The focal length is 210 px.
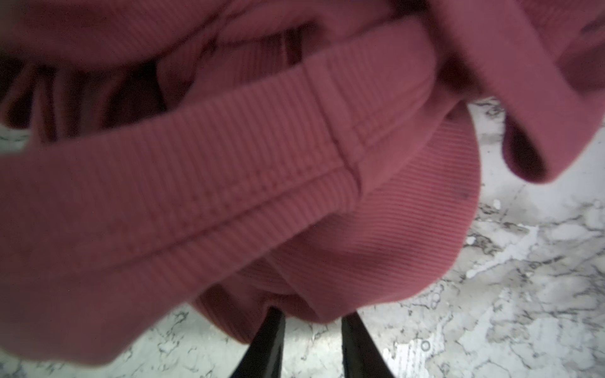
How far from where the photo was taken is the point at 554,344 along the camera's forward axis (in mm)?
117

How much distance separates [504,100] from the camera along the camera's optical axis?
61 mm

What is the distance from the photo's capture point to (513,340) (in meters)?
0.116

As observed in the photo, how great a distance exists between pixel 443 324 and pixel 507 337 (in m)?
0.038

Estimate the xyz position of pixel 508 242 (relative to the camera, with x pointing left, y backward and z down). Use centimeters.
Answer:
(-10.9, -11.6, 2.5)

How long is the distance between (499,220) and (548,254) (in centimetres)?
3.4

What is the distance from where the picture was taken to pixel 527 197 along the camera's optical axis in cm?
11.6

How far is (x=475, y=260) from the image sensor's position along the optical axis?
11.5 centimetres

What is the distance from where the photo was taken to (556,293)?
0.117m

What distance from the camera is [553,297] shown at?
0.117 metres

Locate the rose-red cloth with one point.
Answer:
(295, 170)

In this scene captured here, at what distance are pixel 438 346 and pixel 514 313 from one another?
0.046 meters

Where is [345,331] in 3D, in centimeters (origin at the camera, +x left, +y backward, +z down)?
(-1.3, -7.7, 4.7)

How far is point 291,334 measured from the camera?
0.360 feet

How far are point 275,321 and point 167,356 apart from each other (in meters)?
0.073
